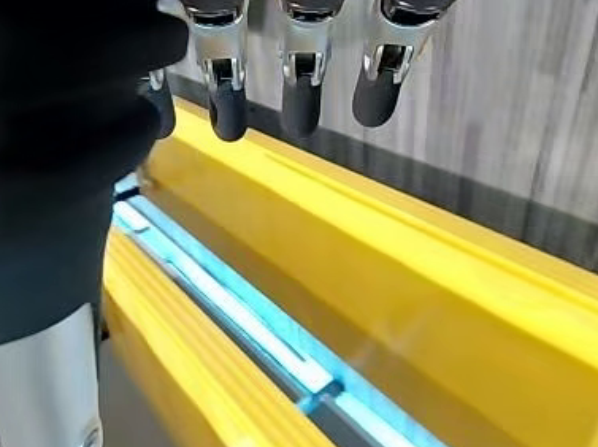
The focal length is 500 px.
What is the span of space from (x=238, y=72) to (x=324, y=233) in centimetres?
60.4

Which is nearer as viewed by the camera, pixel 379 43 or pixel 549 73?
pixel 379 43

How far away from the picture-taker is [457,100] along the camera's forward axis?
69.9 cm

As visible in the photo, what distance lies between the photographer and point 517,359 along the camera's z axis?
58.3 centimetres

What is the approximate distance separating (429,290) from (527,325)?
0.12m

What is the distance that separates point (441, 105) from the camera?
720 mm

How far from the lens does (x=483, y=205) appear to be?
0.74m

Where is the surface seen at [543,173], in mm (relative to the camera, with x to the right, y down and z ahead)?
(312, -65, 656)

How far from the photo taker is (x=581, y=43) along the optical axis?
0.56 m

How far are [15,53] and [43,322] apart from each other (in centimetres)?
3.3

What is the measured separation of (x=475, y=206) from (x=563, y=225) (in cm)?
12.4

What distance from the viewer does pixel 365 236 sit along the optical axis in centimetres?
69.8

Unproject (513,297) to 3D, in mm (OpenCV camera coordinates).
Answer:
(228, 78, 553)

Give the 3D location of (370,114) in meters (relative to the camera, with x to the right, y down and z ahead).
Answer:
(0.025, -0.038, 0.175)

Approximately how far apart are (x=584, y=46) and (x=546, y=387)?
0.37m

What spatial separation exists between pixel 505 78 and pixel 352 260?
31.5cm

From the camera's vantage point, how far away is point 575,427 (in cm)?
56.1

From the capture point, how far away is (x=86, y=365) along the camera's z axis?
7.0 cm

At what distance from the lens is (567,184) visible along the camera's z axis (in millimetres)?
637

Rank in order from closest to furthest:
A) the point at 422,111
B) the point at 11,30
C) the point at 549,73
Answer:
the point at 11,30, the point at 549,73, the point at 422,111

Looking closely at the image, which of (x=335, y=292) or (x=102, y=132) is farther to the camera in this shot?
(x=335, y=292)

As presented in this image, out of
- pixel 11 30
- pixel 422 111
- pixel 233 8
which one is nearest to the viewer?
pixel 11 30

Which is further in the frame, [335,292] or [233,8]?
[335,292]
